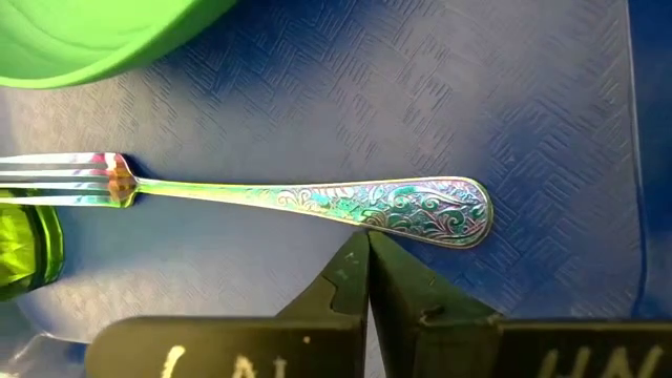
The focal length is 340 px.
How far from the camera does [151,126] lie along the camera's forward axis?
0.142 metres

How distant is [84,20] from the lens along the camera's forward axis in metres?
0.132

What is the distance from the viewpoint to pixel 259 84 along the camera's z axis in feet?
0.391

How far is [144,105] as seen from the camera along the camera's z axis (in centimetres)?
14.2

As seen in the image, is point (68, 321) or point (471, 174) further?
point (68, 321)

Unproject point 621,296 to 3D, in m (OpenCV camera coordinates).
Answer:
(0.072, 0.026, 0.085)

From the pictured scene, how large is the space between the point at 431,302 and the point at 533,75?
6.4 cm

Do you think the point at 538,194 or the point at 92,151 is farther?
the point at 92,151

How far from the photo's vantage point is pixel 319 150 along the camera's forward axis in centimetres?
11.3

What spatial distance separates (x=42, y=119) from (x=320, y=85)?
15.6cm

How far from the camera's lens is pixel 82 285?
0.179 metres

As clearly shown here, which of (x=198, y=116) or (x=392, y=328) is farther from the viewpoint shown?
(x=198, y=116)

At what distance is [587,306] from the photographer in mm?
89

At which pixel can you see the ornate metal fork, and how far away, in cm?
(315, 197), 10.9 cm

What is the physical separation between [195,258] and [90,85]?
0.310 ft

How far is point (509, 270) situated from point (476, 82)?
0.169 ft

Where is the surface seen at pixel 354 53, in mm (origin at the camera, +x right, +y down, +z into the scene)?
(5, -43, 105)

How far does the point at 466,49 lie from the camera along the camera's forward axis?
9.2 cm
